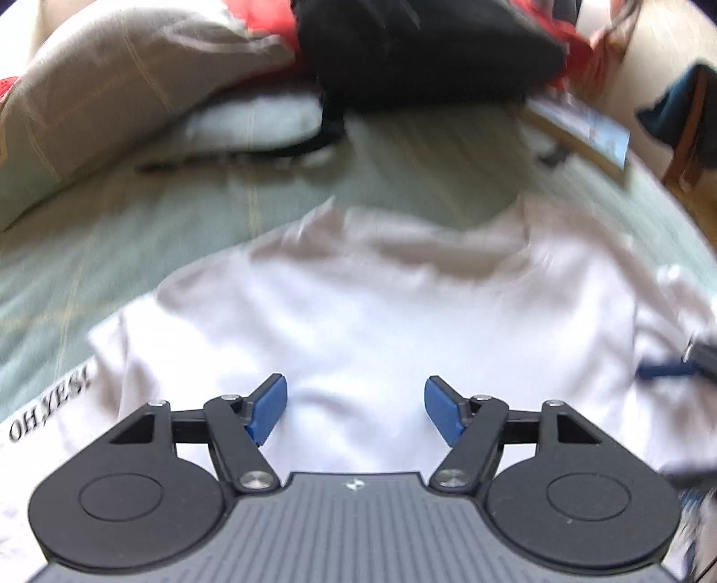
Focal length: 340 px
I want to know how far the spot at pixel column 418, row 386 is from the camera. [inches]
The distance between the camera and the spot at pixel column 418, row 386 comes out to 6.3 in.
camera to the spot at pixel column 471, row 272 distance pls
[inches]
The spot at pixel column 471, row 272 is at a depth of 8.0 in.
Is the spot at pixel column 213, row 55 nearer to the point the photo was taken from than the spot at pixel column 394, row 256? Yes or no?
No.
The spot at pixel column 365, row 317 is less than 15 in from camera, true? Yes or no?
Yes.
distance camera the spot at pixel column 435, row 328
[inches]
The distance between the lens and the spot at pixel column 435, row 328 is 7.1 in.
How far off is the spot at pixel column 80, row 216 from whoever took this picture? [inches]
The camera sees the spot at pixel column 80, row 216 at a depth of 9.1 in.
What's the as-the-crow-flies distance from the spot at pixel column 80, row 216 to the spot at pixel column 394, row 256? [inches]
The real-world distance between the spot at pixel column 80, row 216 and the spot at pixel column 394, row 256 is approximately 11.4 in.
